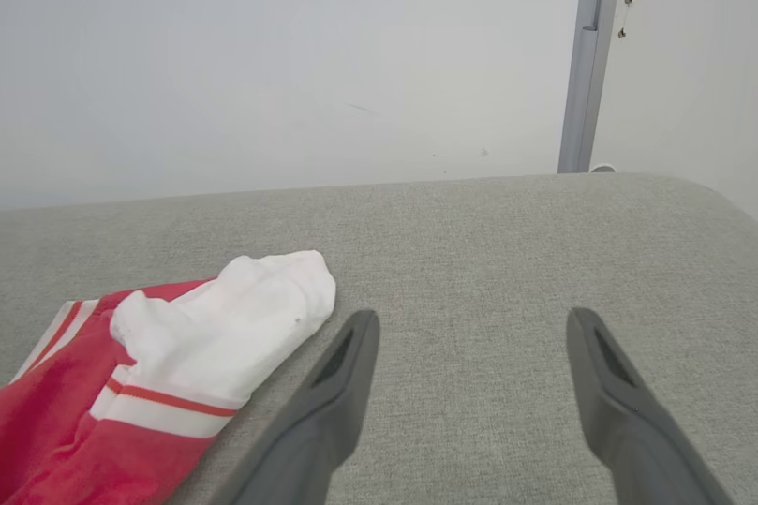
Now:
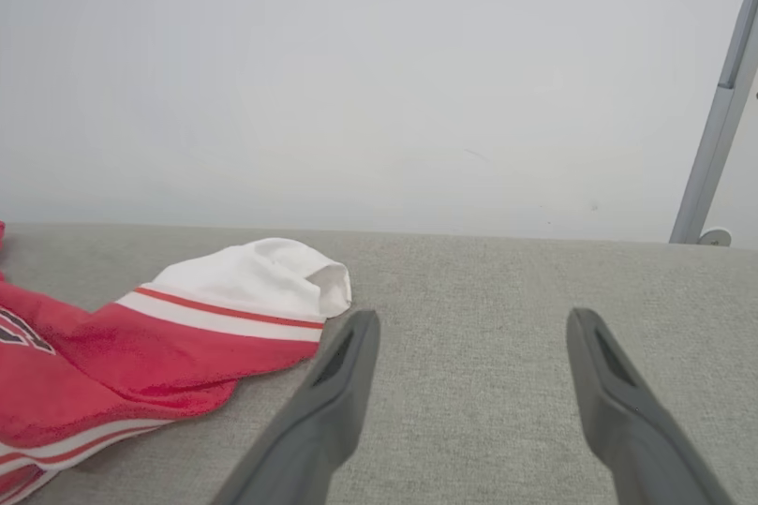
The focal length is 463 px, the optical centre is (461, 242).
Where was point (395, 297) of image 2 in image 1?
[282, 237]
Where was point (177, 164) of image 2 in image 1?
[57, 146]
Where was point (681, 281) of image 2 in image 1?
[548, 198]
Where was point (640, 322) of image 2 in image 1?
[507, 233]
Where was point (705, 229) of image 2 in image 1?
[591, 166]
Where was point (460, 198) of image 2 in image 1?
[356, 153]
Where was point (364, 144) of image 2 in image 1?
[251, 108]
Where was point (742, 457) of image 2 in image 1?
hidden
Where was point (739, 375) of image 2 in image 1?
[588, 264]
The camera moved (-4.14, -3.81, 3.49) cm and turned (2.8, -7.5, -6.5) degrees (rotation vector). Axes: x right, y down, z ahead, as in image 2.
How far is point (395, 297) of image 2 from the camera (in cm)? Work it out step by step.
Match in image 1: (282, 237)
Lens distortion: small
With the camera's turn undone = (282, 237) rotated by (-2.8, 7.5, 6.5) degrees = (349, 243)
Parallax in y = 243 - 297 = -54 px
Pixels from centre = 243 - 242 = 1 px
Depth = (focal length × move down - pixels from centre × move ahead) / parallax = (463 × (-3.81) - 1 × 3.49) / (-54) = (-1764.03 - 3.49) / (-54) = -1767.52 / (-54) = 32.7 cm
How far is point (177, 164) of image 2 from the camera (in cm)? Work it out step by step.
Match in image 1: (57, 146)
Lens distortion: too large to triangulate
Depth ≈ 53.2 cm
